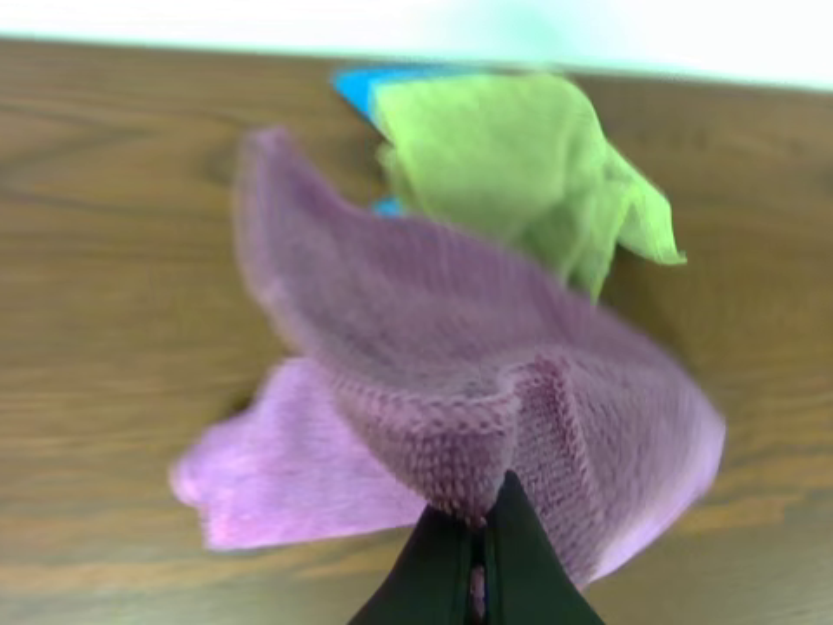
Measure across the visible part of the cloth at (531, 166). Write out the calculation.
Physical span ~ 23.5 cm
Edge pixels: (374, 92), (672, 233)
Span in pixels = sqrt((672 - 374)**2 + (233 - 92)**2) = 330 px
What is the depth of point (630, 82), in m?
0.456
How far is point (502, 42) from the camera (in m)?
0.417
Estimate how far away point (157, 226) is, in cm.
35.4
